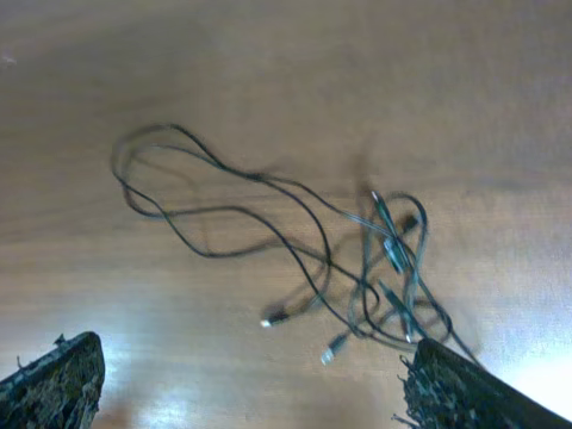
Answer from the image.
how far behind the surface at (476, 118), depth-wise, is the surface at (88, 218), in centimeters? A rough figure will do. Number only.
13
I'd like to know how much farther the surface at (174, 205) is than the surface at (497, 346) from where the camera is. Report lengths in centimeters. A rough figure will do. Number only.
10
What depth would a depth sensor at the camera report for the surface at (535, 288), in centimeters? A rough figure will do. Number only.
37
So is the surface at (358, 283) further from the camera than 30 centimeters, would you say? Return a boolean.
true
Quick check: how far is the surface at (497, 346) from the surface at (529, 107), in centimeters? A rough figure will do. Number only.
22
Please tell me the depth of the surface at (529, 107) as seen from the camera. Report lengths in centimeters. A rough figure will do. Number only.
37
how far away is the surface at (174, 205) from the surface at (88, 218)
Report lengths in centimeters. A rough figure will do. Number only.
14
